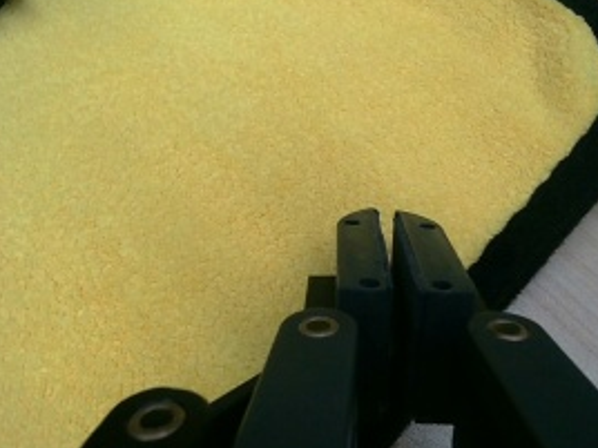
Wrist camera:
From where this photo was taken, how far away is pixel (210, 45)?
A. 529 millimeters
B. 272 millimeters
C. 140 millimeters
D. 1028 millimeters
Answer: C
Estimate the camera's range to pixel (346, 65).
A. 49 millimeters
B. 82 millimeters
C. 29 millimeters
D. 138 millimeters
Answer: D
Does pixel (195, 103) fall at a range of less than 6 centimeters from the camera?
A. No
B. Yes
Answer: A
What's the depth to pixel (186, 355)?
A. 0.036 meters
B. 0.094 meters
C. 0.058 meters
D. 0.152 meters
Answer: B
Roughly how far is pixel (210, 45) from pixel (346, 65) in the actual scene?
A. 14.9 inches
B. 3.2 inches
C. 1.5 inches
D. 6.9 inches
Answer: C
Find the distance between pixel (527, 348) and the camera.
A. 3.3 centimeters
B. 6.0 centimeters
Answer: B
